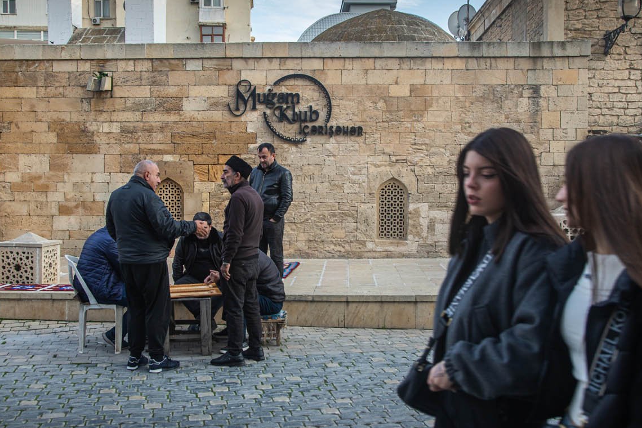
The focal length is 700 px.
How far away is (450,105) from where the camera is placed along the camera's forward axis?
511 inches

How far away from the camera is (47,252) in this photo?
9.25 m

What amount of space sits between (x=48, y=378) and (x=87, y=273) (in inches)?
44.4

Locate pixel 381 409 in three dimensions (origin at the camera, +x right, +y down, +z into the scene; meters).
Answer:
(0.43, 1.40, 5.03)

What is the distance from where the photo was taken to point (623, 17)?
40.0 feet

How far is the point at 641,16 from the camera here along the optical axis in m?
13.6

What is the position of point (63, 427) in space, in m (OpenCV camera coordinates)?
(-1.67, 1.38, 4.60)

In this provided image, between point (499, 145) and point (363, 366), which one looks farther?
point (363, 366)

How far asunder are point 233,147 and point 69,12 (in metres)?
7.53

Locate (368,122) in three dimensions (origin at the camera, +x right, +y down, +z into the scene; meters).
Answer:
(0.88, -1.70, 13.08)

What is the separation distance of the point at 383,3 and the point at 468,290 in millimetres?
37439

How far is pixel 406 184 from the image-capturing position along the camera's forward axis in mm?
13059

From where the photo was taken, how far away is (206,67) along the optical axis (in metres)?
13.2

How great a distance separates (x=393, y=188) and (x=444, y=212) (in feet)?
3.44

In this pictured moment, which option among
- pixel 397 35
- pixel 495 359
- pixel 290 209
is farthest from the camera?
pixel 397 35

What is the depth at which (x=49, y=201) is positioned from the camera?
13.4m

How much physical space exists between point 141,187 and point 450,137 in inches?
319

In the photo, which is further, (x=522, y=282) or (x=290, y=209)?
(x=290, y=209)

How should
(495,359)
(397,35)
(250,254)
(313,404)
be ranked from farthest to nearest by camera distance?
(397,35) → (250,254) → (313,404) → (495,359)

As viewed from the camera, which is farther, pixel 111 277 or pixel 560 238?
pixel 111 277

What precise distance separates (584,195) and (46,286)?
8.18 meters

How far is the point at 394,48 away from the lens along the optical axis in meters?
12.9

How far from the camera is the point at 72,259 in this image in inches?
284
